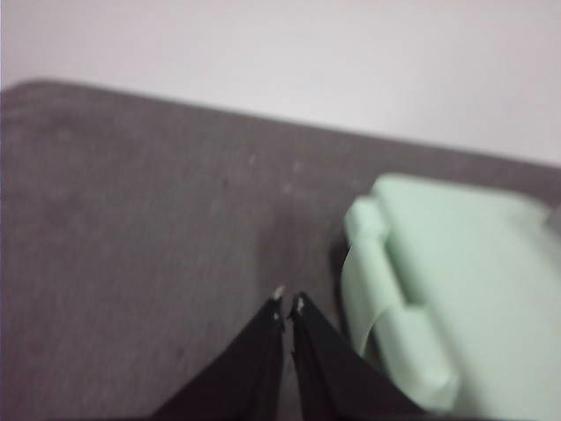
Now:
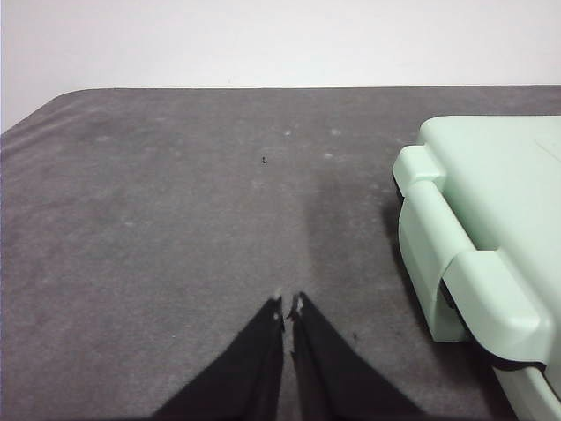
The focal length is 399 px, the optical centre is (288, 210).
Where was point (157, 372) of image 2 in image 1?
[92, 383]
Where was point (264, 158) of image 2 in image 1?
[226, 181]
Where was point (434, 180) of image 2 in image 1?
[379, 235]
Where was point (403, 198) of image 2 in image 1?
[349, 247]
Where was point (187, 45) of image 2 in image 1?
[166, 56]
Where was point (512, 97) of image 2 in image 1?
[458, 160]
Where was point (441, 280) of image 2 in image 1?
[372, 326]
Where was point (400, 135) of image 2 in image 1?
[356, 180]
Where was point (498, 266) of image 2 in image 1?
[423, 321]
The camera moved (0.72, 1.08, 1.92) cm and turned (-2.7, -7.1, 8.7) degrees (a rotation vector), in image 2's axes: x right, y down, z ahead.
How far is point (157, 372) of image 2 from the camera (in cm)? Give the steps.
In image 1: (92, 383)
Lens distortion: small
With the camera's turn undone = (92, 383) rotated by (2.7, 7.1, -8.7) degrees = (178, 376)
Disparity in x = 178 - 157 = 21 px
Pixels from centre = 178 - 288 = -110 px
Depth = (focal length · move right - pixels from centre · move ahead) / disparity = (399 · 0.72 - (-110) · 1.92) / 21 = (287.28 - (-211.2)) / 21 = 498.48 / 21 = 23.7 cm
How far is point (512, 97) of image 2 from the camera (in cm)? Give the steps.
In image 1: (458, 160)
Lens distortion: small
With the camera's turn undone = (458, 160) rotated by (2.7, 7.1, -8.7) degrees = (510, 106)
Disparity in y = 106 - 97 = 9 px, too small to triangulate
Depth by eye ≈ 64.2 cm
